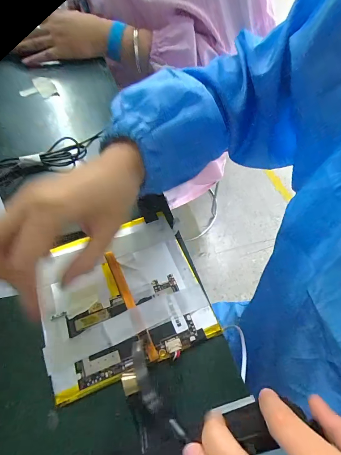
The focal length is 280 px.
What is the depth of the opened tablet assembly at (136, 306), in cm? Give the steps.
Edge pixels: (42, 352), (201, 285)
Actual size ≈ 14.3 cm
Apparent size = √((201 - 42)² + (352 - 285)²) = 173 px
Distance = focal length · actual size / apparent size = 280 · 14.3 / 173 = 23.1 cm
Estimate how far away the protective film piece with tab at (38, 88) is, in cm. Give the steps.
Edge pixels: (19, 91), (59, 95)
Actual size ≈ 5.9 cm
Apparent size = √((59 - 19)² + (95 - 91)²) = 40 px
Distance = focal length · actual size / apparent size = 280 · 5.9 / 40 = 41.3 cm
